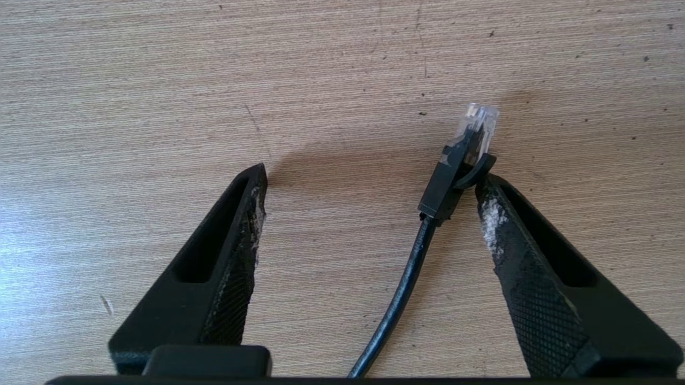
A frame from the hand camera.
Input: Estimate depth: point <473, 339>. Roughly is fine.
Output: 6 inches
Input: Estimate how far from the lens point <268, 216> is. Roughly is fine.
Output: 6 inches
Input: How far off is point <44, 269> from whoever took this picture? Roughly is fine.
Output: 6 inches
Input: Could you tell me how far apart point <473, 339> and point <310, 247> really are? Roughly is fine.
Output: 3 inches
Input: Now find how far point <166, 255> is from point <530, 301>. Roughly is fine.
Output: 5 inches
